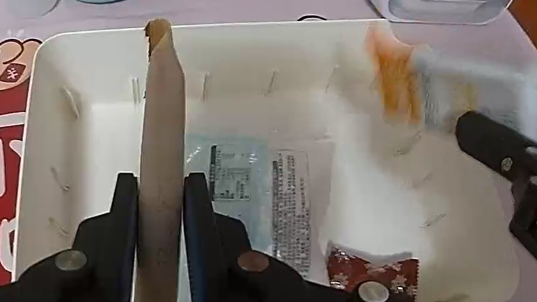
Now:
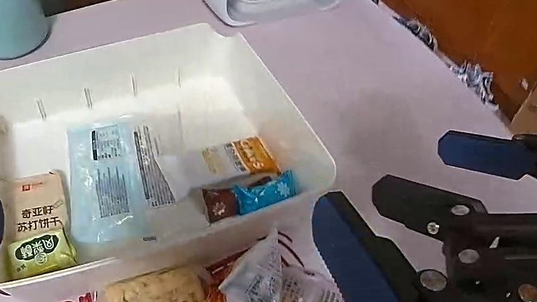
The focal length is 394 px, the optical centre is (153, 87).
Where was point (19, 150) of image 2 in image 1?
[95, 145]
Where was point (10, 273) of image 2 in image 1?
out of view
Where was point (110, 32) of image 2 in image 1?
out of view
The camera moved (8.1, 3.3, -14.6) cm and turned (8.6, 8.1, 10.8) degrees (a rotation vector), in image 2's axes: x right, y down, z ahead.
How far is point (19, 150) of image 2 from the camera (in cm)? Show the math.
In image 1: (95, 145)
Lens distortion: too large to triangulate
Estimated depth ≈ 44.7 cm
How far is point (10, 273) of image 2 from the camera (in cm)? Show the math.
In image 1: out of view, so can't triangulate
Estimated depth ≈ 31.2 cm
